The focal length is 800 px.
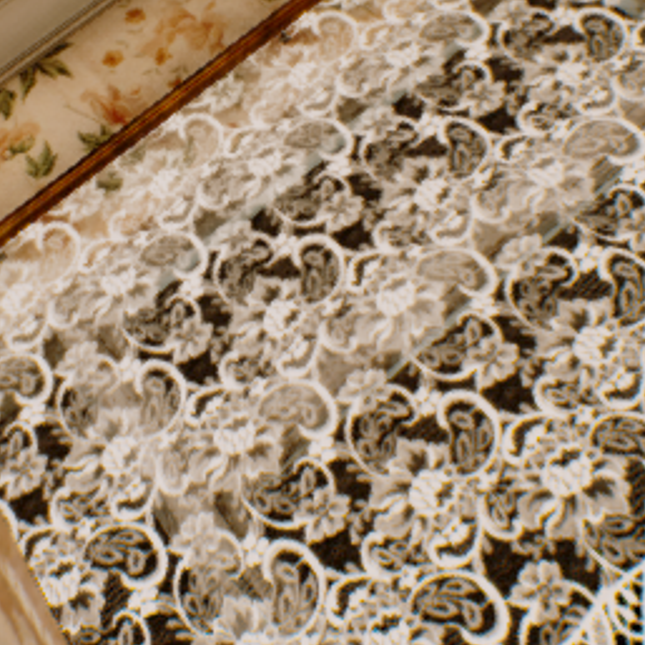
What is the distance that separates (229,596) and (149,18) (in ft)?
4.82

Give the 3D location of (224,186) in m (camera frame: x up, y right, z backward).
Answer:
(0.36, -0.26, -2.03)

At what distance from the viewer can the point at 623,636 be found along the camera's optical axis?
33209mm

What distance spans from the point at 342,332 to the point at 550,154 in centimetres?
67

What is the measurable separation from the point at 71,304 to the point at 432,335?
34.3 inches

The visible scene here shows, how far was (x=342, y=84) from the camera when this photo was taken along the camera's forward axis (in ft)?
6.85

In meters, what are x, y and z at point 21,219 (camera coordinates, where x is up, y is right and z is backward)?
(0.25, -0.74, -1.86)

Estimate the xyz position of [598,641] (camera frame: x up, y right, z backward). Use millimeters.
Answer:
(-11263, 9894, -35764)

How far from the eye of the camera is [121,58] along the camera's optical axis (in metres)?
2.10

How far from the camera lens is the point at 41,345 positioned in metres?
1.96

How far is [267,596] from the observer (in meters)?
1.77

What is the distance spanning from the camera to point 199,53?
82.0 inches

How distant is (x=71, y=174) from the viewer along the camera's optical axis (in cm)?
188

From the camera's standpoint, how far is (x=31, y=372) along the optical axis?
6.46 feet

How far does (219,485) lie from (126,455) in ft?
0.77

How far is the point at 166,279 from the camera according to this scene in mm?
2062
